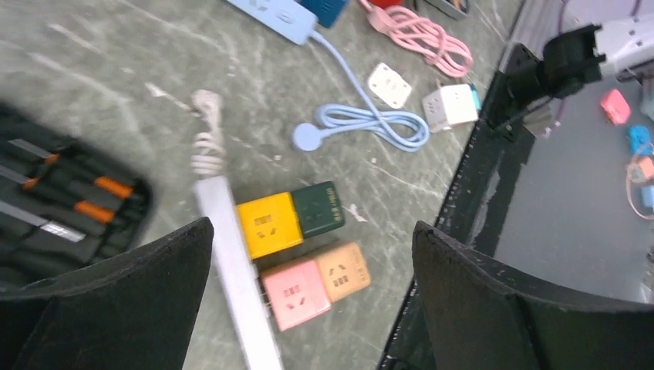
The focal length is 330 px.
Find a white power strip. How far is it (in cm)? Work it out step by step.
Location: (230, 256)
Edges: (221, 281), (255, 270)
Size in the image = sqrt((255 - 221)^2 + (281 - 270)^2) = 36 px
Real size ≈ 3.3 cm
Distance from the camera = focal length * real size / size in the image = 330 * 3.3 / 36 = 30.2 cm
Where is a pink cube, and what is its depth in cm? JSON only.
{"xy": [614, 103], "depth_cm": 71.3}
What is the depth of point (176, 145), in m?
0.394
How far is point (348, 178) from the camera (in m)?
0.471
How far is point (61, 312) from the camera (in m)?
0.064
